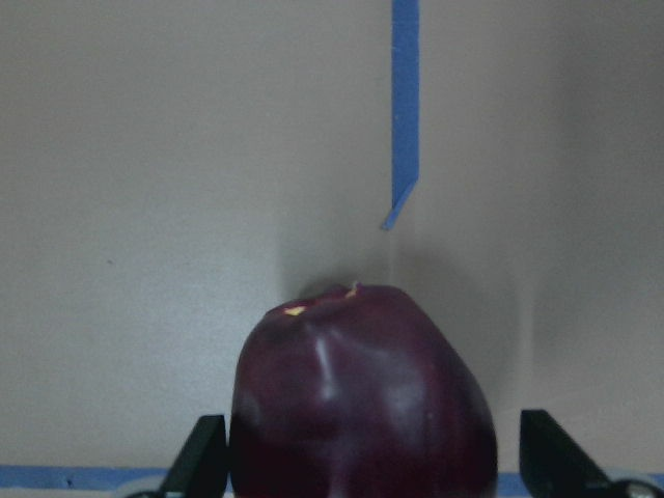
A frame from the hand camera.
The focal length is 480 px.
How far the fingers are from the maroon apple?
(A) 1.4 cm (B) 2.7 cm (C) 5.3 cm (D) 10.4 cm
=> B
